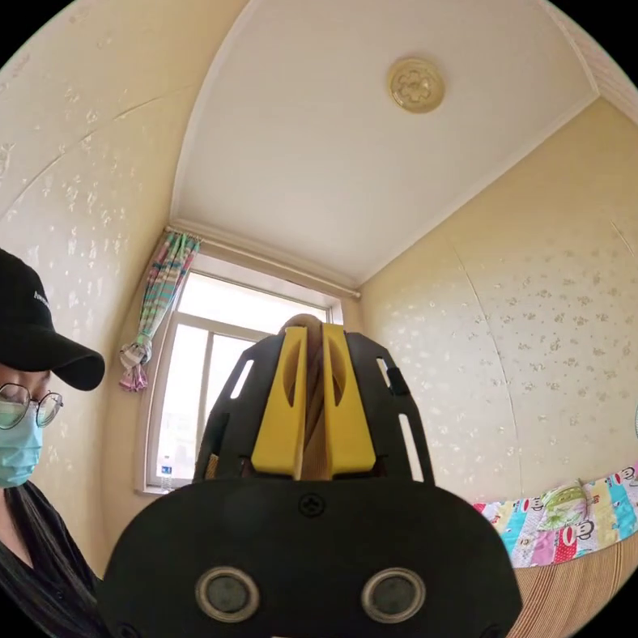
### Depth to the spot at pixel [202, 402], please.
~150 centimetres

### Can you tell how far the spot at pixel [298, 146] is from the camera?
~138 centimetres

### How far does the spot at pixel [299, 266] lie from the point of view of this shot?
~239 centimetres

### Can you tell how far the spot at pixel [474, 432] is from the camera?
~125 centimetres

